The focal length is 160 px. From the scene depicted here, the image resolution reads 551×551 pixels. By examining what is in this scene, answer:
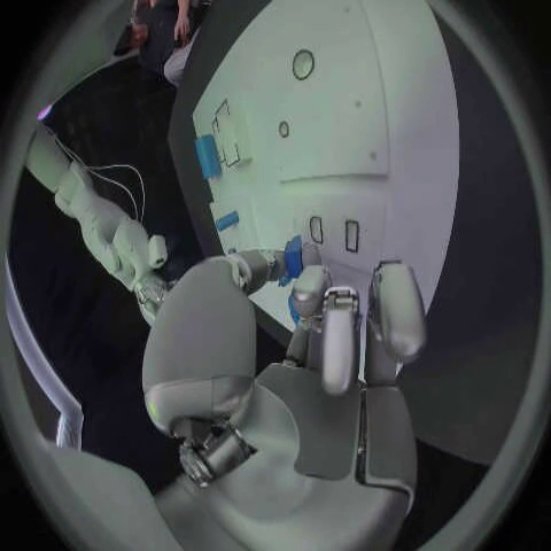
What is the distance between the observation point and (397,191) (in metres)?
0.09

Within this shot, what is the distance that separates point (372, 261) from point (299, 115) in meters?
0.12

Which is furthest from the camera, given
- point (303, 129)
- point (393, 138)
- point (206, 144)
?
point (206, 144)

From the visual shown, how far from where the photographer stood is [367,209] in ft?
0.36

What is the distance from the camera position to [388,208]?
0.10m

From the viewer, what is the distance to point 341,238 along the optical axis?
139 mm

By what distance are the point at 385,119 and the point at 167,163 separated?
2.699 ft

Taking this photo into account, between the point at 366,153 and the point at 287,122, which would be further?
the point at 287,122

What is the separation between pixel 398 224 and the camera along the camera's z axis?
9.7 cm

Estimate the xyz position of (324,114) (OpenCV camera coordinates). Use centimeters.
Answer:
(3.6, -10.2, 9.6)

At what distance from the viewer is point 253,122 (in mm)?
155

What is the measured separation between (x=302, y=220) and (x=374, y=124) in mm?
105

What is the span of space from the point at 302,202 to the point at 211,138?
20.8cm

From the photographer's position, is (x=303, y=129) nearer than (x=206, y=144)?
Yes

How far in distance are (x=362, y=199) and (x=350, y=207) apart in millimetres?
12

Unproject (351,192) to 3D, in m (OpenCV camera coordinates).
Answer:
(0.061, -0.055, 0.115)

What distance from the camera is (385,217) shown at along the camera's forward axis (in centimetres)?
10.3

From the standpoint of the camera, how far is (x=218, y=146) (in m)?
0.23

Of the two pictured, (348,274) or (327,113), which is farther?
(348,274)

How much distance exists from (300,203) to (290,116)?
72 mm

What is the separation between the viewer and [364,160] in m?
0.09

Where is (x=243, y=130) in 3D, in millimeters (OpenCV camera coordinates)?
(-44, -148, 165)

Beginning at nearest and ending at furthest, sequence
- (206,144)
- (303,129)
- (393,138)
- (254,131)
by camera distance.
1. (393,138)
2. (303,129)
3. (254,131)
4. (206,144)
